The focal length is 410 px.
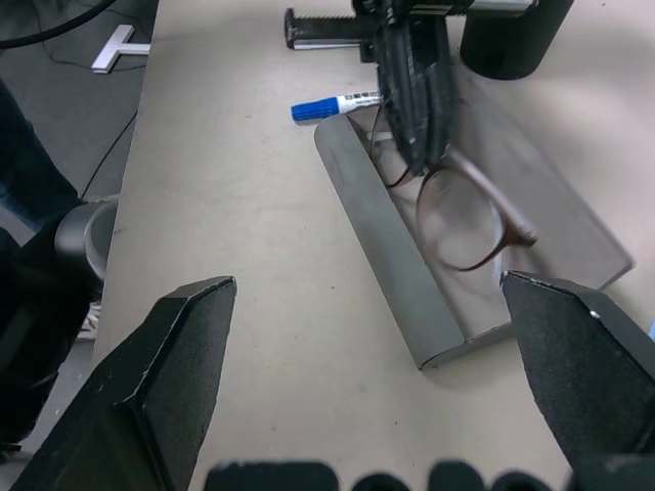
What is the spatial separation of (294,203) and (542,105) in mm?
193

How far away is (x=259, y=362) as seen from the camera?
195mm

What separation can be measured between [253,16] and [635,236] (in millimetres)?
336

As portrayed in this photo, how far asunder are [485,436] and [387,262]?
90 mm

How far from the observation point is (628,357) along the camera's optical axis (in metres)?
0.063

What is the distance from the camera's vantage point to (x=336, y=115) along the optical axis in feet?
0.860

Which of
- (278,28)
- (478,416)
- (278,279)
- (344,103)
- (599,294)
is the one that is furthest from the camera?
(278,28)

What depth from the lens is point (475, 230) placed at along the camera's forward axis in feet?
0.734

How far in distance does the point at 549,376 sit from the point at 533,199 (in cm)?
16.0

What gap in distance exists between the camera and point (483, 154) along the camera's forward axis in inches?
9.30

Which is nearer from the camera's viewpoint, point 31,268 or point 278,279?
point 278,279

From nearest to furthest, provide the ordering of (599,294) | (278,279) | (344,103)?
(599,294), (278,279), (344,103)

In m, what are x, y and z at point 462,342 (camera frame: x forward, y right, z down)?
(0.187, 0.063, 0.043)

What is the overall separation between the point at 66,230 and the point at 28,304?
0.060 meters

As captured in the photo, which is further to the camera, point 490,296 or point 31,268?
point 31,268

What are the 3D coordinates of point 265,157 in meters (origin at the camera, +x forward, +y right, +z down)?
(0.269, -0.038, -0.060)

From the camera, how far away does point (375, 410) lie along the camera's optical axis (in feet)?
0.599

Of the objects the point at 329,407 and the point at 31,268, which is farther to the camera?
the point at 31,268

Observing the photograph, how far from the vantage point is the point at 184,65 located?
327mm

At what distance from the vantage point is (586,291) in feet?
0.258

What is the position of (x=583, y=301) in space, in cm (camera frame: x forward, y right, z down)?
(7.5, 4.8, 1.0)

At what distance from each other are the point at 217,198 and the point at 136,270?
2.47 inches

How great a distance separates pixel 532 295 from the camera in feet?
0.300
